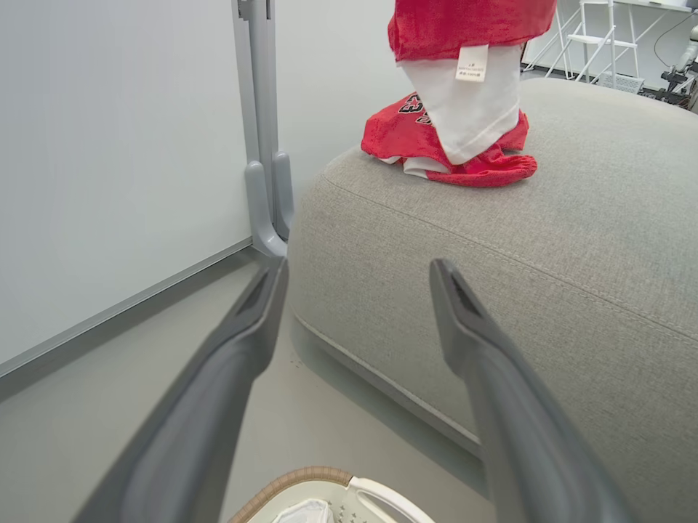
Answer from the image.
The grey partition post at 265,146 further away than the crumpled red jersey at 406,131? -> Yes.
